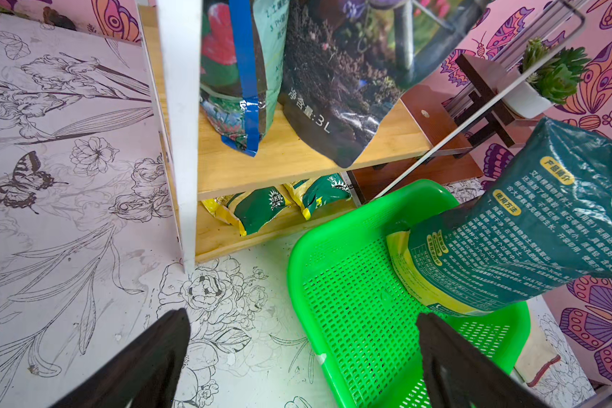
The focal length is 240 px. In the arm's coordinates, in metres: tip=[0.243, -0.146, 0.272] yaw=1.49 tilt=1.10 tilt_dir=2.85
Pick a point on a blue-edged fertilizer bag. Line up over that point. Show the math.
Blue-edged fertilizer bag: pixel (245, 2)
Spot straight below the gripper: (223, 351)
Offset right in the picture: about -0.046 m, ignoring height (the point only appears right of the landing spot because of the viewpoint)
Offset up in the picture: about 0.117 m
Picture right, in the arm's axes = (cos(yaw), sin(yaw)) = (cos(1.49), sin(1.49)) = (0.081, 0.997)
Picture up, in the arm's axes = (-sin(yaw), cos(yaw)) = (-0.997, 0.081)
Move = offset right * picture right + offset up * picture up = -0.046 * (0.081, 0.997) + 0.117 * (-0.997, 0.081) = (-0.120, -0.036) m
Target = tip + move = (0.243, -0.146) + (-0.120, -0.036) = (0.123, -0.182) m
Distance to move = sqrt((-0.120)^2 + (-0.036)^2) = 0.125 m
Already lined up (within 0.02 m)? 0.125 >= 0.02, so no
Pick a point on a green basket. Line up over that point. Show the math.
Green basket: pixel (355, 308)
Spot straight below the gripper: (223, 351)
Offset right in the picture: about 0.194 m
Offset up in the picture: about 0.056 m
Picture right, in the arm's axes = (cos(yaw), sin(yaw)) = (cos(1.49), sin(1.49)) = (0.081, 0.997)
Picture up, in the arm's axes = (-sin(yaw), cos(yaw)) = (-0.997, 0.081)
Move = offset right * picture right + offset up * picture up = 0.194 * (0.081, 0.997) + 0.056 * (-0.997, 0.081) = (-0.040, 0.198) m
Target = tip + move = (0.243, -0.146) + (-0.040, 0.198) = (0.203, 0.052) m
Distance to move = sqrt((-0.040)^2 + 0.198^2) = 0.202 m
Already lined up (within 0.02 m)? 0.202 >= 0.02, so no
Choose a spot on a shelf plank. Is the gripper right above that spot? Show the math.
Shelf plank: pixel (286, 161)
Spot straight below the gripper: (223, 351)
Offset right in the picture: about 0.007 m
Offset up in the picture: about 0.122 m
Picture right, in the arm's axes = (cos(yaw), sin(yaw)) = (cos(1.49), sin(1.49)) = (0.081, 0.997)
Picture up, in the arm's axes = (-sin(yaw), cos(yaw)) = (-0.997, 0.081)
Move = offset right * picture right + offset up * picture up = 0.007 * (0.081, 0.997) + 0.122 * (-0.997, 0.081) = (-0.121, 0.017) m
Target = tip + move = (0.243, -0.146) + (-0.121, 0.017) = (0.122, -0.129) m
Distance to move = sqrt((-0.121)^2 + 0.017^2) = 0.122 m
Lined up (within 0.02 m)? 0.122 >= 0.02, so no
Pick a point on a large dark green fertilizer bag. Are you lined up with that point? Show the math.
Large dark green fertilizer bag: pixel (564, 221)
Spot straight below the gripper: (223, 351)
Offset right in the picture: about 0.271 m
Offset up in the picture: about 0.092 m
Picture right, in the arm's axes = (cos(yaw), sin(yaw)) = (cos(1.49), sin(1.49)) = (0.081, 0.997)
Picture up, in the arm's axes = (-sin(yaw), cos(yaw)) = (-0.997, 0.081)
Move = offset right * picture right + offset up * picture up = 0.271 * (0.081, 0.997) + 0.092 * (-0.997, 0.081) = (-0.070, 0.278) m
Target = tip + move = (0.243, -0.146) + (-0.070, 0.278) = (0.173, 0.132) m
Distance to move = sqrt((-0.070)^2 + 0.278^2) = 0.287 m
Lined up (within 0.02 m)? 0.287 >= 0.02, so no
